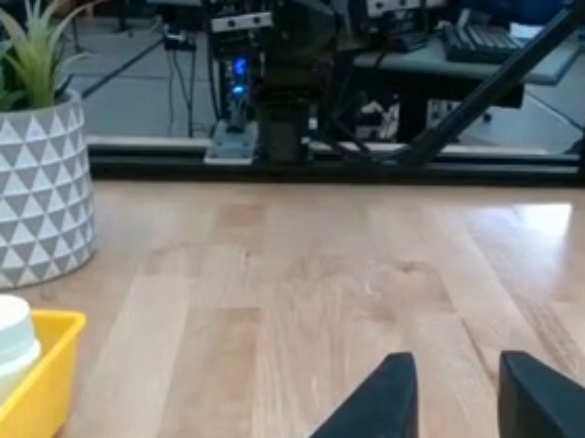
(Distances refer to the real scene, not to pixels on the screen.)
The estimated distance from the spot at pixel (x=329, y=318) to the spot at pixel (x=28, y=324) is 8.1 in.
From the look of it, the spot at pixel (x=329, y=318) is 18.8 in from the camera.
Looking through the camera, the spot at pixel (x=347, y=424) is about 3.1 in away.
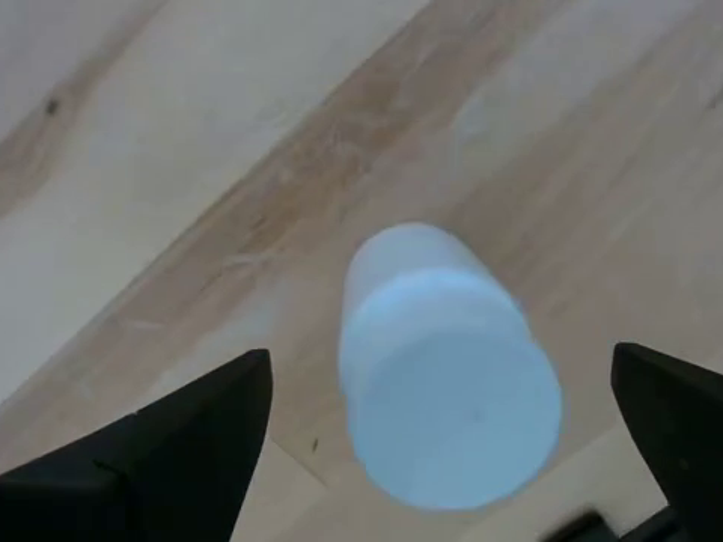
The estimated distance from the spot at pixel (x=402, y=207) to the spot at pixel (x=684, y=112) is 3.4 in.
From the look of it, the spot at pixel (x=56, y=137) is 5.4 in from the camera.
Looking through the camera, the spot at pixel (x=116, y=387) is about 6.4 in away.
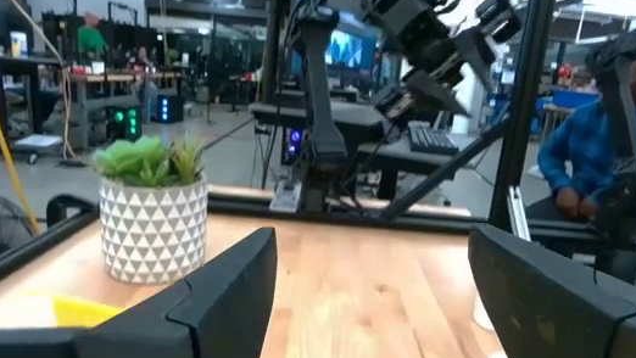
The estimated distance from the spot at pixel (x=46, y=141) to the spot at pixel (x=498, y=239) is 204.7 in.
From the look of it, the spot at pixel (x=474, y=324) is 19.0 in from the camera.
Looking through the camera, the spot at pixel (x=46, y=141) is about 170.7 in away.
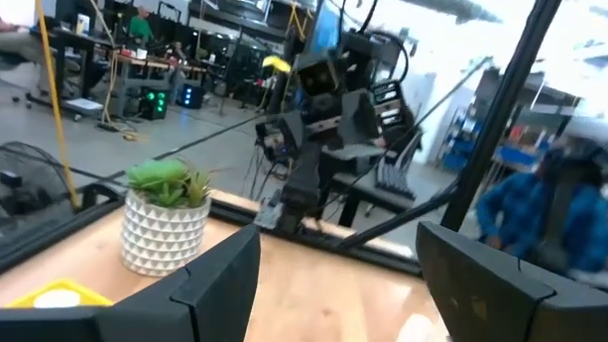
The estimated distance from the spot at pixel (x=23, y=145) to the spot at pixel (x=177, y=9) is 158.2 in.
From the look of it, the spot at pixel (x=472, y=114) is 158.9 in from the camera.
Looking through the camera, the spot at pixel (x=23, y=145) is about 62.1 in away.
